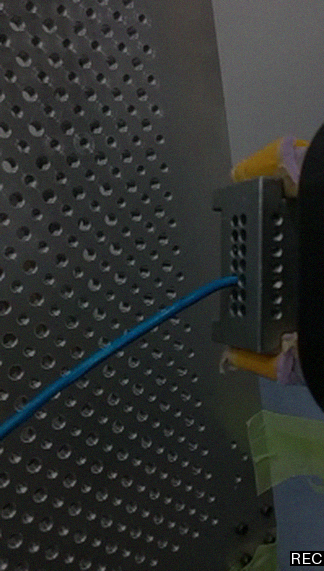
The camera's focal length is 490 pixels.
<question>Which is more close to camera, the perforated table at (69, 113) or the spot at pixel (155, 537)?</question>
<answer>the perforated table at (69, 113)</answer>
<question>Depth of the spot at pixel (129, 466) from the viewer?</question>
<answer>0.338m</answer>
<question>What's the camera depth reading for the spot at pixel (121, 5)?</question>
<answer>0.309m</answer>
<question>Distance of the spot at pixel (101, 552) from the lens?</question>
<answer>0.330m</answer>
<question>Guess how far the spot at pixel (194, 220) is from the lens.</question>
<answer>0.355m</answer>
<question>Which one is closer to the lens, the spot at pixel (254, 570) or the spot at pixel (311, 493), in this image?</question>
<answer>the spot at pixel (254, 570)</answer>
